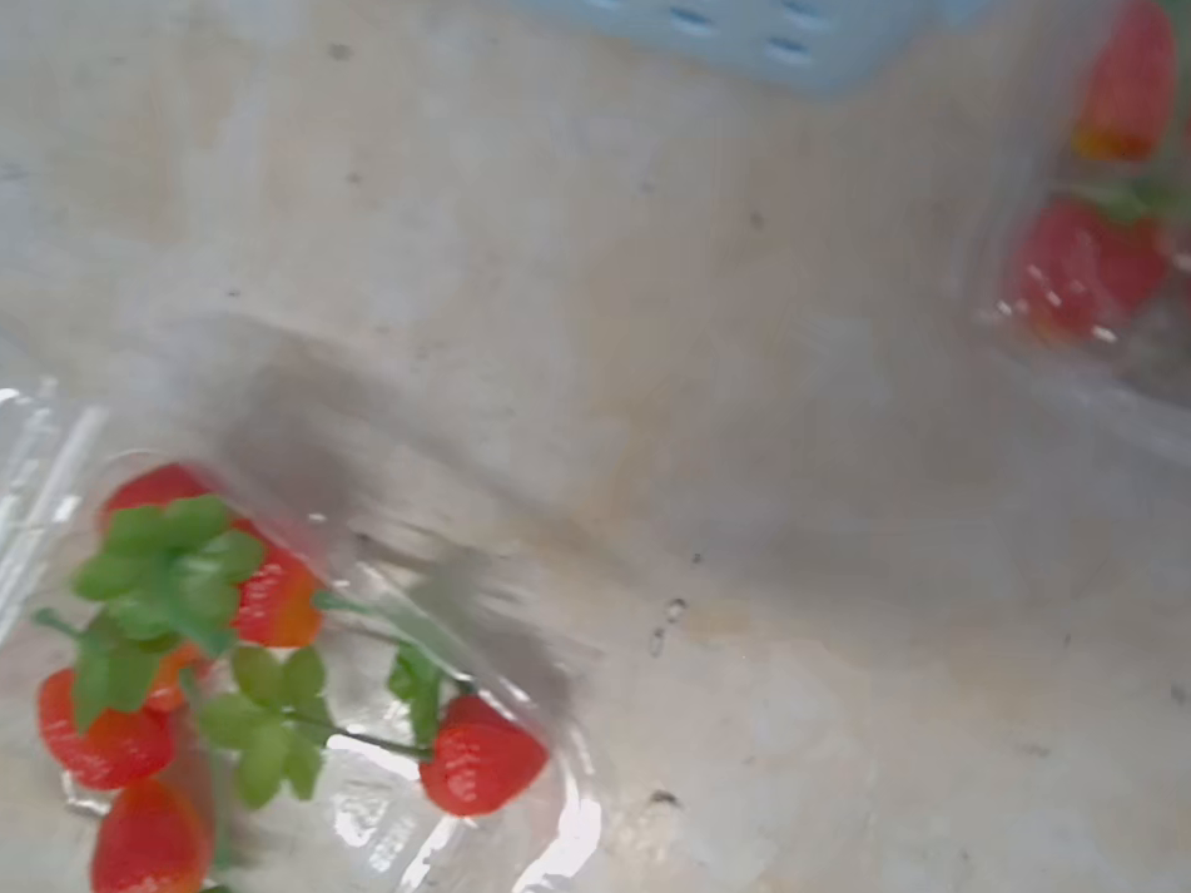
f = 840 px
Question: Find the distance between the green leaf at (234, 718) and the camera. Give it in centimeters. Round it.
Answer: It's about 15 centimeters away.

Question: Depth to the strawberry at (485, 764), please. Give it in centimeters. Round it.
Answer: Roughly 15 centimeters.

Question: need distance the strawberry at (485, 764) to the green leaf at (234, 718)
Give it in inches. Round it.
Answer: Best guess: 2 inches.

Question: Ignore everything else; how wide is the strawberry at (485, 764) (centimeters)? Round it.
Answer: About 2 centimeters.

